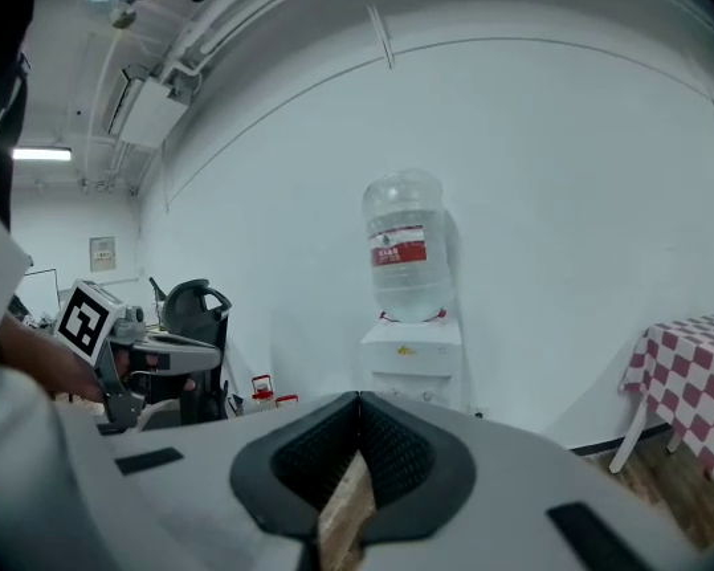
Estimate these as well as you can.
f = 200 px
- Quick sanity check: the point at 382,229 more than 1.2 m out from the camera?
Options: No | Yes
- No
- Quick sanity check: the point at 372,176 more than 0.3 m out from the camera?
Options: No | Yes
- Yes
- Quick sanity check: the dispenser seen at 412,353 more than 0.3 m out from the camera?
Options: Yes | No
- Yes
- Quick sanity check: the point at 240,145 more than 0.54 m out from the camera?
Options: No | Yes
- Yes
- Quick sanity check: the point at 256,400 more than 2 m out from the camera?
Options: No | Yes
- No
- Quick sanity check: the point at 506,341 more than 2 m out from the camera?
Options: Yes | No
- No
